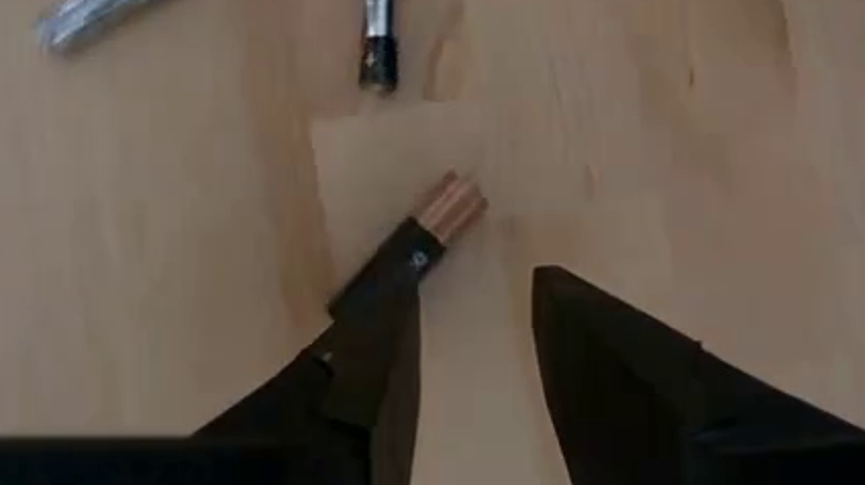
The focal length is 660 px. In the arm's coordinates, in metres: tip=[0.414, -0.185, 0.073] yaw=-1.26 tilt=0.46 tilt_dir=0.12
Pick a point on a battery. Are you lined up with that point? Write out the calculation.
Battery: at (409, 247)
Spot straight below the gripper: (431, 276)
Gap right in the picture ≈ -0.006 m
Gap up in the picture ≈ 0.007 m
Picture right, in the arm's axes = (cos(yaw), sin(yaw)) = (cos(-1.26), sin(-1.26)) = (0.306, -0.952)
Picture up, in the arm's axes = (-sin(yaw), cos(yaw)) = (0.952, 0.306)
Move = gap right * picture right + gap up * picture up = -0.006 * (0.306, -0.952) + 0.007 * (0.952, 0.306) = (0.005, 0.008) m
New position = tip + move = (0.414, -0.185) + (0.005, 0.008) = (0.419, -0.177) m
Distance to move = sqrt(0.005^2 + 0.008^2) = 0.009 m
Lined up (within 0.02 m)? 0.009 < 0.02, so yes
